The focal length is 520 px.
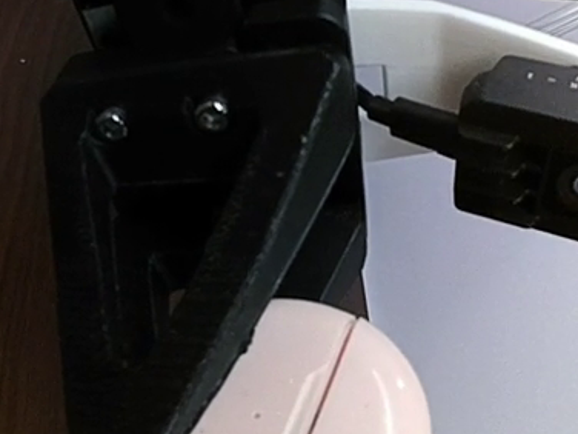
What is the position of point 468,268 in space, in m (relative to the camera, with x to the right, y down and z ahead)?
(0.272, 0.080, 0.760)

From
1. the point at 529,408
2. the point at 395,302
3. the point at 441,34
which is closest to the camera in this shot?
the point at 441,34

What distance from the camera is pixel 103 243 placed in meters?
0.092

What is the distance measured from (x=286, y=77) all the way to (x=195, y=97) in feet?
0.059

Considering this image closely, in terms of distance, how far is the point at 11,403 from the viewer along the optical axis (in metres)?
0.298

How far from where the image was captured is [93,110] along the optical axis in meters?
0.099

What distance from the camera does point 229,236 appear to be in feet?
0.268

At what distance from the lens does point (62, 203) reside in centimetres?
9.3

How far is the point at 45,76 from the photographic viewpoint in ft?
1.356

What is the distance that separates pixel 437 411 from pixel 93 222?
0.726m

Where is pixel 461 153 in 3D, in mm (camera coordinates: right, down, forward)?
(38, -14, 110)

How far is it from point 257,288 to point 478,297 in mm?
723

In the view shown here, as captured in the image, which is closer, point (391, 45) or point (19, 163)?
point (391, 45)

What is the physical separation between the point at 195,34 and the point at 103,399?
0.072 metres

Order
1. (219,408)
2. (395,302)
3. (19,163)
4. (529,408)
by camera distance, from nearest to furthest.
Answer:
1. (219,408)
2. (19,163)
3. (529,408)
4. (395,302)

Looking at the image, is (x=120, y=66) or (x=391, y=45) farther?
(x=391, y=45)

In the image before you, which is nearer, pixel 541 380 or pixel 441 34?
pixel 441 34

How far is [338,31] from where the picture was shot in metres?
0.095

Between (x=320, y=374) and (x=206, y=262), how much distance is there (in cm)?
2.5

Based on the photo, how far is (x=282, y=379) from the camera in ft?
0.252

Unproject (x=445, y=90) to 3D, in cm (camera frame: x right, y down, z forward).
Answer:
(4.0, -3.1, 12.5)

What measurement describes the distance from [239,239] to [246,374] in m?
0.021

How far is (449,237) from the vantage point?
79.4cm
